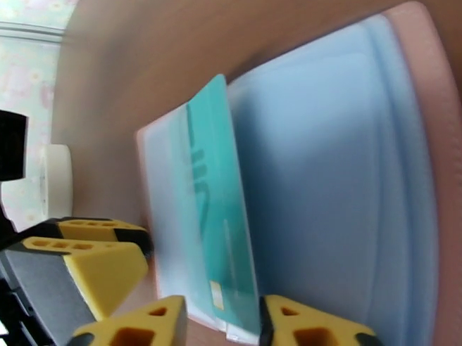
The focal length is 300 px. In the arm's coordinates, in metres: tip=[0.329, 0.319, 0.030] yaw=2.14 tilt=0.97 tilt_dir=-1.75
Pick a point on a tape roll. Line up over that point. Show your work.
Tape roll: pixel (55, 155)
Where the gripper would land: (253, 295)
Offset right in the picture ≈ -0.332 m
Offset up in the picture ≈ 0.075 m
Picture right, in the arm's axes = (cos(yaw), sin(yaw)) = (cos(2.14), sin(2.14)) = (-0.539, 0.842)
Picture up, in the arm's axes = (-sin(yaw), cos(yaw)) = (-0.842, -0.539)
Move = offset right × picture right + offset up × picture up = -0.332 × (-0.539, 0.842) + 0.075 × (-0.842, -0.539) = (0.116, -0.320) m
Goal = tip + move = (0.329, 0.319) + (0.116, -0.320) = (0.445, -0.001) m
Distance to move = √(0.116² + (-0.320)²) = 0.340 m
Lined up already (within 0.02 m)? 0.340 ≥ 0.02, so no
